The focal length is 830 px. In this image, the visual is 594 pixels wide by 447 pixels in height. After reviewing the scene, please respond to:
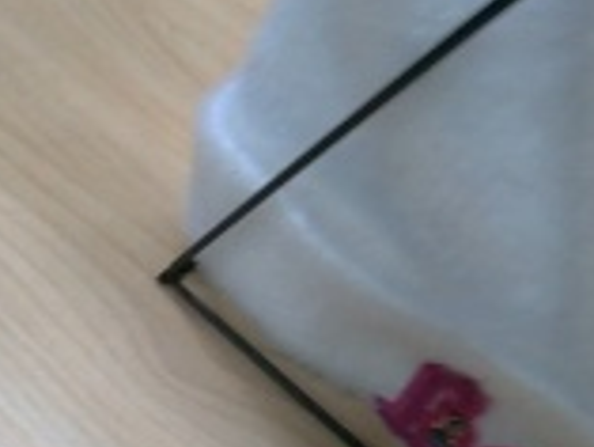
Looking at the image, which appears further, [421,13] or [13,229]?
[13,229]

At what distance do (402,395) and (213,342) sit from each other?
67 mm

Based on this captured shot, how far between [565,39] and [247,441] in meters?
0.14

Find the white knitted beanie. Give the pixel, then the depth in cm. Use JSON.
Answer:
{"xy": [592, 145], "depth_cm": 18.0}

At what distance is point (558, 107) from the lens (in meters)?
0.18

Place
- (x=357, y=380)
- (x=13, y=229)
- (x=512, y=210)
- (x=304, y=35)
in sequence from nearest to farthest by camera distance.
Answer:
(x=512, y=210)
(x=304, y=35)
(x=357, y=380)
(x=13, y=229)

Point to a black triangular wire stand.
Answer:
(444,89)

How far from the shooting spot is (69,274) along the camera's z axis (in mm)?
279

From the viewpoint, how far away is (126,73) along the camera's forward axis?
0.36 metres

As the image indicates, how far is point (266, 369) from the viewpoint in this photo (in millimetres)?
265

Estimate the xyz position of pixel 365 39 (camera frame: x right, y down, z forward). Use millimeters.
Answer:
(16, -45, 211)

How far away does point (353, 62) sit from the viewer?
0.21m

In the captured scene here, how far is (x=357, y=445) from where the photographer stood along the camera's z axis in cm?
25.1

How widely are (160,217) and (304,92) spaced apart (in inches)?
3.95

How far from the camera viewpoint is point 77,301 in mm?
272

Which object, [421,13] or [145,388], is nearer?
[421,13]

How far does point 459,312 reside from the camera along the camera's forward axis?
209 mm

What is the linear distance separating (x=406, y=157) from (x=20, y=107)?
18.9cm

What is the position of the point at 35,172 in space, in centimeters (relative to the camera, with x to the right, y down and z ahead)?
(-10.0, -2.0, 31.0)
